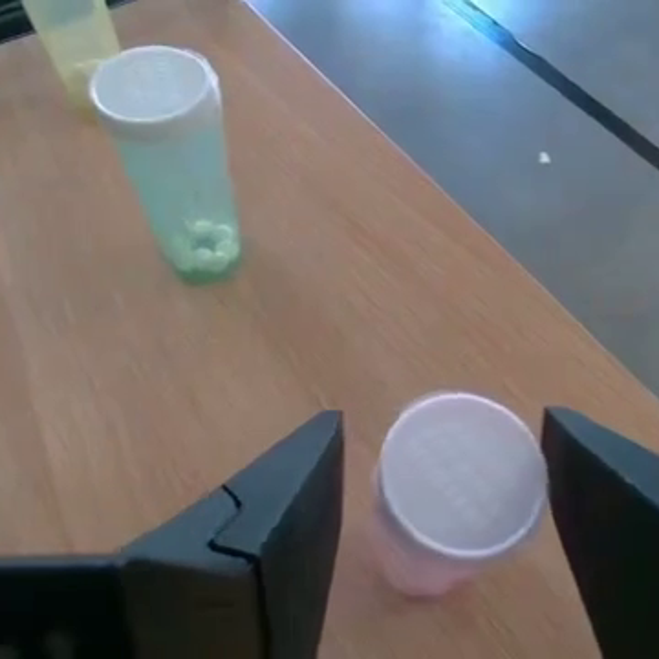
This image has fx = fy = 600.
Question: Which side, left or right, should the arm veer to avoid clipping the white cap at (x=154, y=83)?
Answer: right

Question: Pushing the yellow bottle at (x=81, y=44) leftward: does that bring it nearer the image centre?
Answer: no

